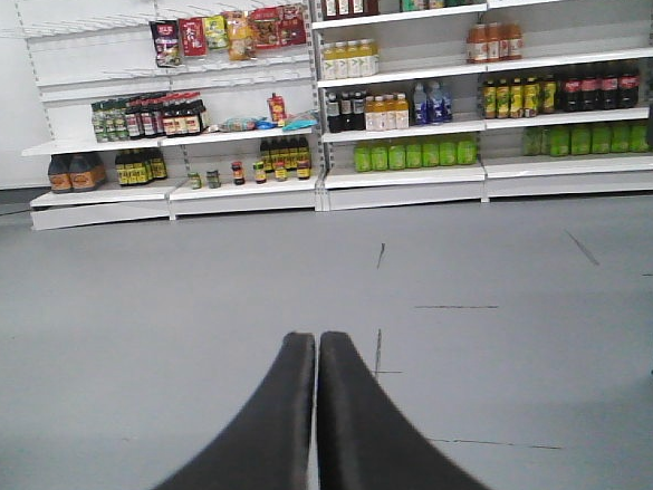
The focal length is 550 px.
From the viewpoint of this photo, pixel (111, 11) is 3.21 m away.
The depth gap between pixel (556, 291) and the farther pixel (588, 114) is 0.83 m.
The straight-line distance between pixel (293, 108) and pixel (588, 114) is 1.62 m.
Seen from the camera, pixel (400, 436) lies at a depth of 0.09 m.
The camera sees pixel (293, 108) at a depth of 3.32 m.
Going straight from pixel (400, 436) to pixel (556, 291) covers 2.10 m.
